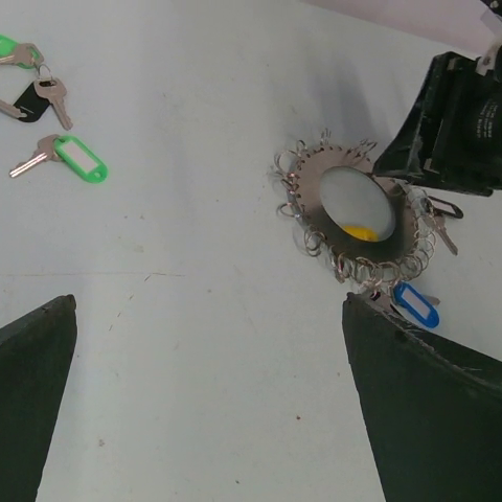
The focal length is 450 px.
If crop_x is updated from the yellow tag at [359, 230]'s center x to the green tag at [0, 45]'s center x, does the crop move toward the right or left?
left
Which way, rightward or leftward in the camera's view, must the yellow tag at [359, 230] be slid to knock into the green tag at [0, 45]?
leftward
